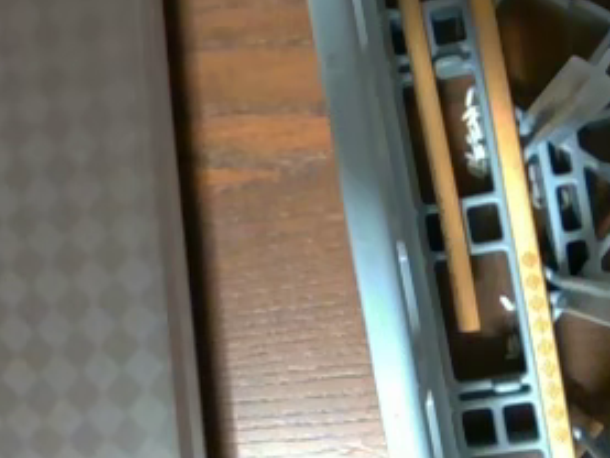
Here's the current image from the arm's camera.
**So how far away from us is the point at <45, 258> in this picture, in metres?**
Around 0.280 m.

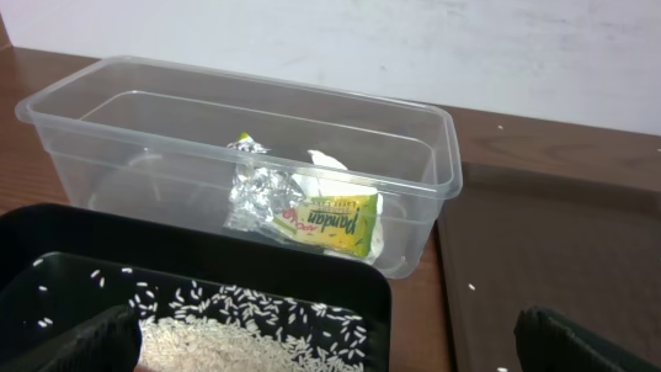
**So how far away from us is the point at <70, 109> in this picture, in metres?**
Around 0.325 m.

